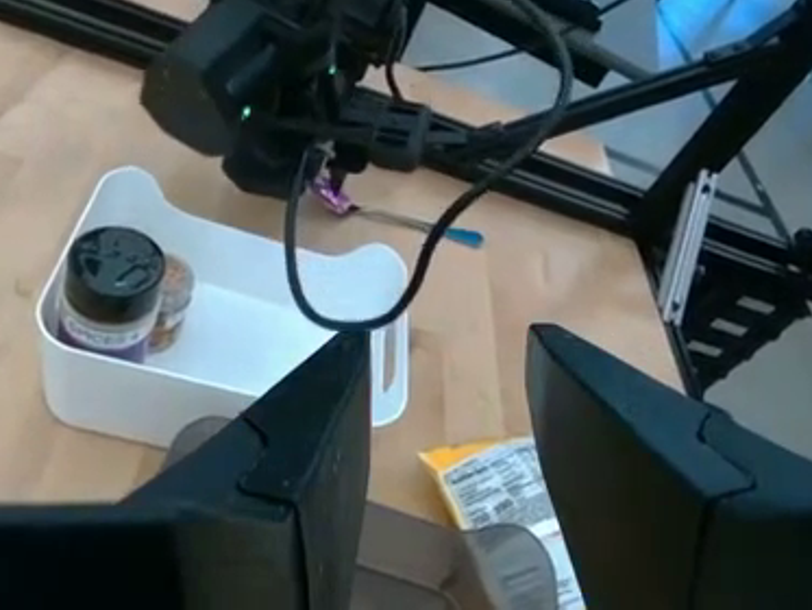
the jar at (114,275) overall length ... 6 centimeters
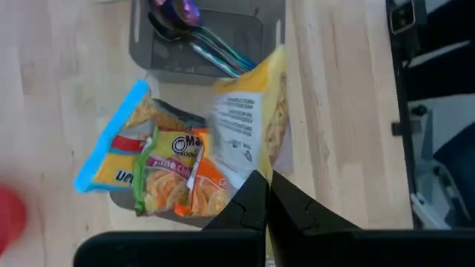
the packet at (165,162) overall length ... 10 centimeters
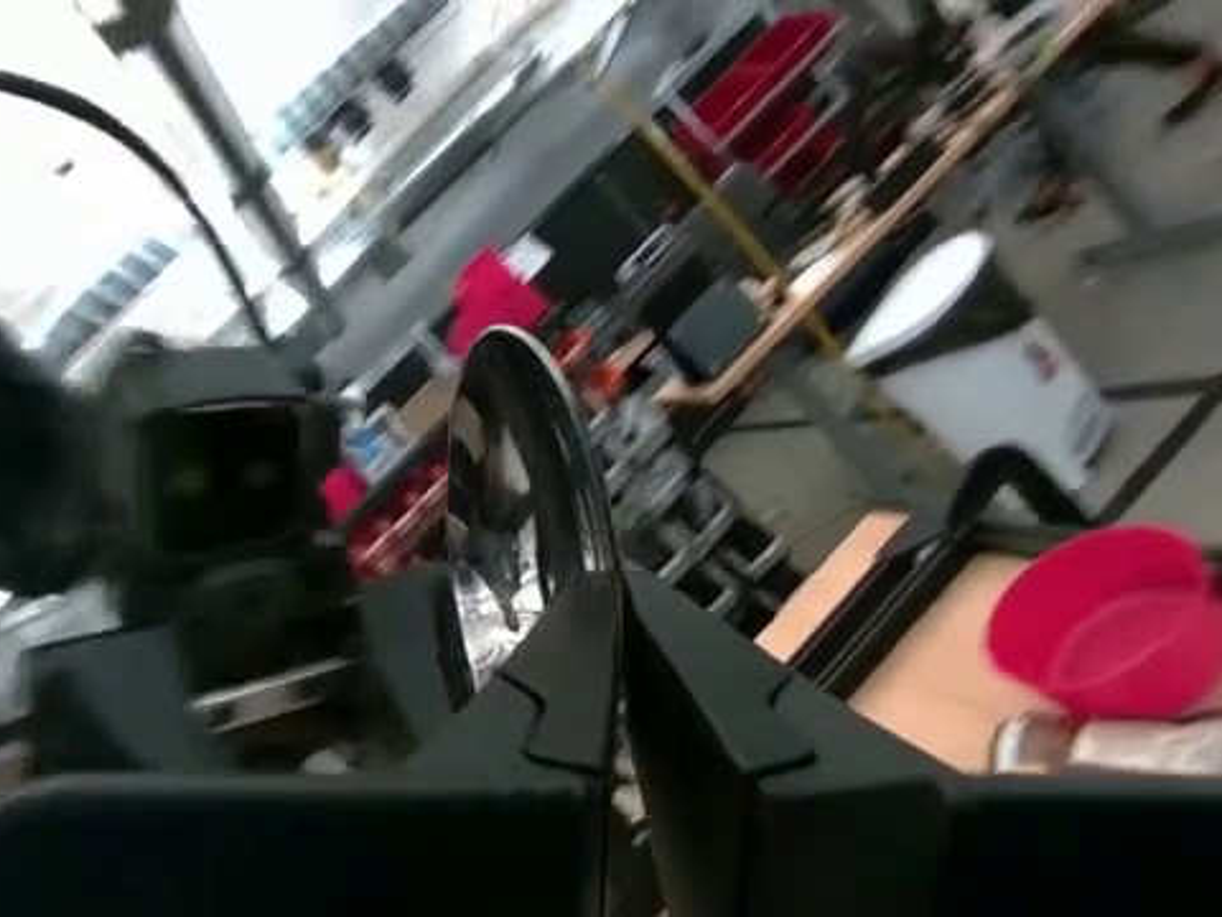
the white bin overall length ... 65 centimeters
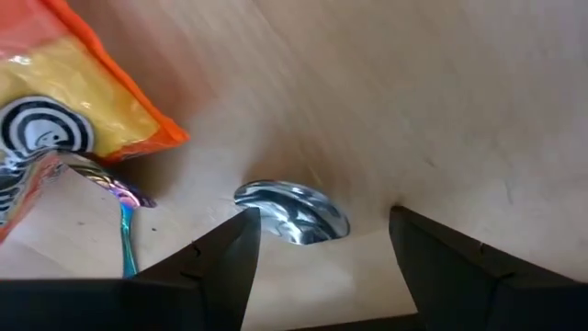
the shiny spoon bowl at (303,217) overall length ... 5 centimeters
